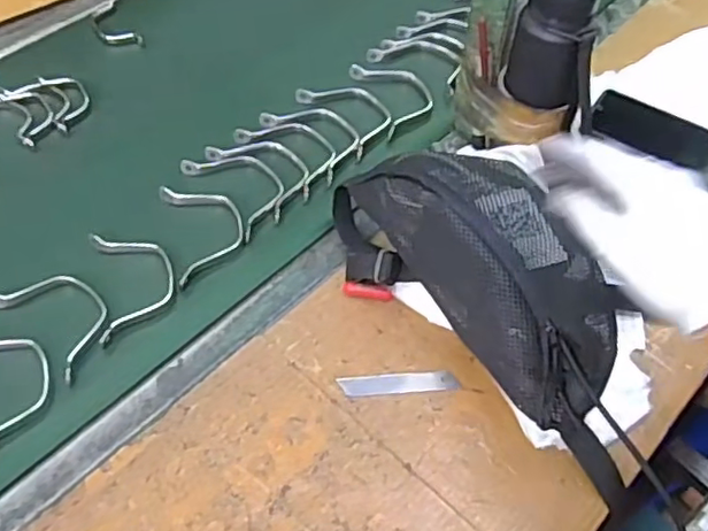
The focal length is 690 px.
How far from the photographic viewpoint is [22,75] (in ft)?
2.716

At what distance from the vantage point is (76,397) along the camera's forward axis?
58.5 cm

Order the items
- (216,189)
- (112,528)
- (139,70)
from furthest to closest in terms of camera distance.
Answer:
(139,70)
(216,189)
(112,528)

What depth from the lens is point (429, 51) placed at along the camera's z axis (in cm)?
85.9

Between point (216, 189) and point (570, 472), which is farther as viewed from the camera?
point (216, 189)

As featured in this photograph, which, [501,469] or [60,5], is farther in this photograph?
[60,5]

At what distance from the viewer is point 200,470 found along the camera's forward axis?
1.817 ft

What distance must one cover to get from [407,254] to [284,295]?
0.406ft

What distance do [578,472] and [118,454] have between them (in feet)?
1.225

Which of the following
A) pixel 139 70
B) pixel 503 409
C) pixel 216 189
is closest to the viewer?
pixel 503 409

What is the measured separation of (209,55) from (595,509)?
681 millimetres

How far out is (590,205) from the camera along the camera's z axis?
0.423 meters

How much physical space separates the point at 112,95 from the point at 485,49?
44.3 cm

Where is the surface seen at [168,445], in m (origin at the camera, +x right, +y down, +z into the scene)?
(-0.153, 0.148, 0.566)

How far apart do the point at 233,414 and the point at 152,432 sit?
68mm

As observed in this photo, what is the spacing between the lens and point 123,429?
1.882ft

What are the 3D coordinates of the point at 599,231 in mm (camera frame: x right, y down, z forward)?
(149, -21, 422)

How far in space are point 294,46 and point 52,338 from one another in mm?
494

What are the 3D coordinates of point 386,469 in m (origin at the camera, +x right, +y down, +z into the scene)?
(0.026, 0.165, 0.561)

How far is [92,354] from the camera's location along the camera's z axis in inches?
23.84

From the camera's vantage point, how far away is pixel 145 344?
24.28 inches

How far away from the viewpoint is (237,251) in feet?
2.226

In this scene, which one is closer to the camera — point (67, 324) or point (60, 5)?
point (67, 324)
